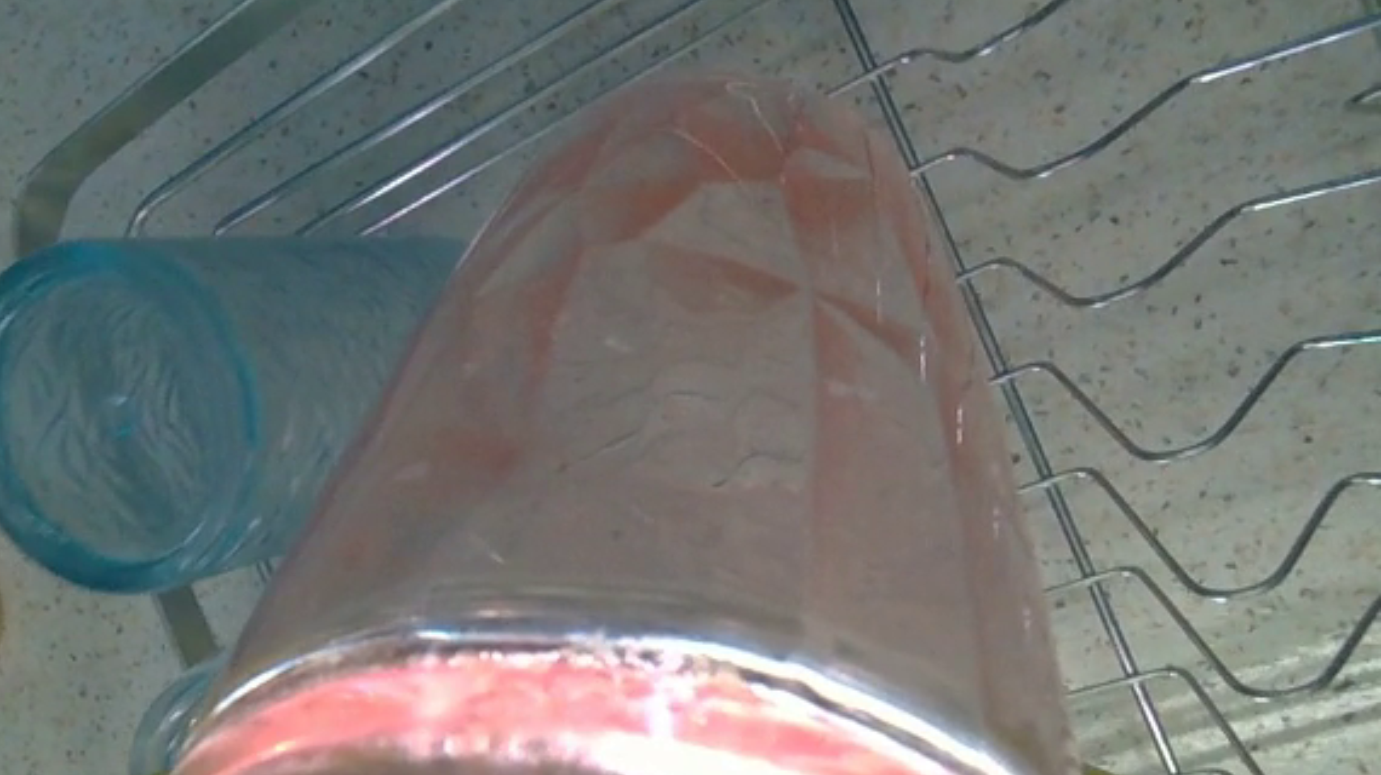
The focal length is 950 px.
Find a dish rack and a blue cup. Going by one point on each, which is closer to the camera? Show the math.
Dish rack: pixel (1120, 78), depth ≈ 26.2 cm
Blue cup: pixel (161, 393), depth ≈ 16.6 cm
Comparison: 16.6 < 26.2
Answer: blue cup
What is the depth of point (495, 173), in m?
0.313
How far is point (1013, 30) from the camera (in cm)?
26.6
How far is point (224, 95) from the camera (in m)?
0.337
